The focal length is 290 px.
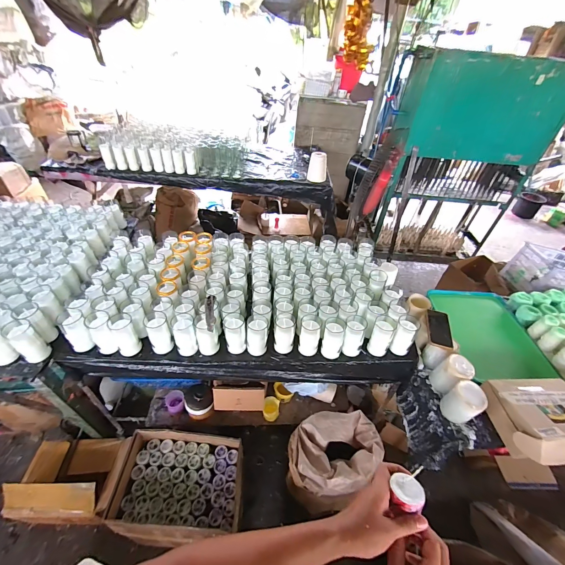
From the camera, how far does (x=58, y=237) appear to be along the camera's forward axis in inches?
44.16

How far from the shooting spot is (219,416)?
1207 mm

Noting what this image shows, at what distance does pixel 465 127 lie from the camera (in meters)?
1.816

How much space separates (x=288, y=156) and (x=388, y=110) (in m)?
0.787

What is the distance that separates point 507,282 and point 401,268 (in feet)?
2.454

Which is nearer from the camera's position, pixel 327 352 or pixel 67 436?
pixel 327 352

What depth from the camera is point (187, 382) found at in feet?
4.115

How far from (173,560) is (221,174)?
76.00 inches

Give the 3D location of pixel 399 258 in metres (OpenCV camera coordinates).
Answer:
(1.025, -0.208, 2.509)

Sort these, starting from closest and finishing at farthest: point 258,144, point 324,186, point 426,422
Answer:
point 426,422, point 324,186, point 258,144

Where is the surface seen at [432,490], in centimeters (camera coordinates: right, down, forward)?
(65.4, 90.6, 124.4)

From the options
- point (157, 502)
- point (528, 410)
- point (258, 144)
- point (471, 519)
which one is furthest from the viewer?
point (258, 144)

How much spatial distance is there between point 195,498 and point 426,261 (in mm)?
2286

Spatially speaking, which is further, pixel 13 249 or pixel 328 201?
pixel 328 201

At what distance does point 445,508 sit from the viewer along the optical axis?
1.218m

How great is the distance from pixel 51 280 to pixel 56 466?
0.783 meters

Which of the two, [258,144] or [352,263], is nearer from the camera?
[352,263]

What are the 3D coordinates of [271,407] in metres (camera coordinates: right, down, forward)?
(-0.045, 0.529, 1.205)

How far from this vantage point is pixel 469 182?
83.44 inches

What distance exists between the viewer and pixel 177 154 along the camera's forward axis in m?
1.861

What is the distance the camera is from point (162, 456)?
3.571ft

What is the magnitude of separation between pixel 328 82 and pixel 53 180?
208.3 centimetres

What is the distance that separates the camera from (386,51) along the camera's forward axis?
1941 millimetres
